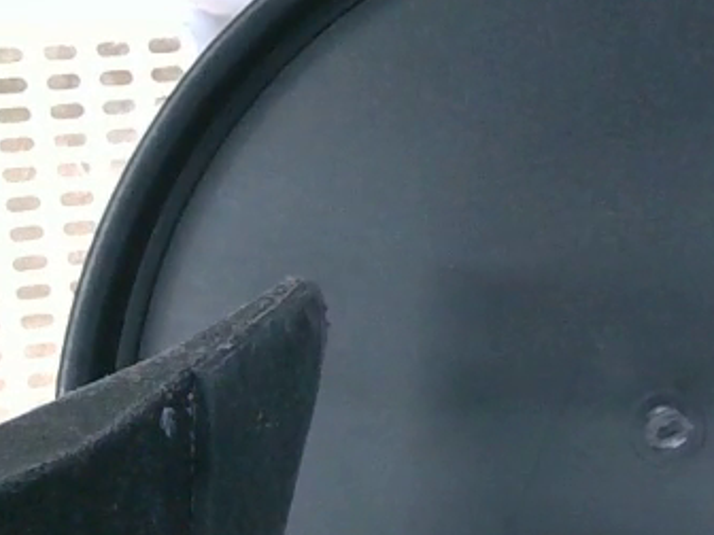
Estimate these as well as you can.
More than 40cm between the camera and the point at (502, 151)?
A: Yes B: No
B

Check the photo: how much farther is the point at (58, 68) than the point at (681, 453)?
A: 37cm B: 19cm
B

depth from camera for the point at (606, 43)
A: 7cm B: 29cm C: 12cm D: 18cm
D

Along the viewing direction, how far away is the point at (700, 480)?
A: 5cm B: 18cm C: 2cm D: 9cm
B

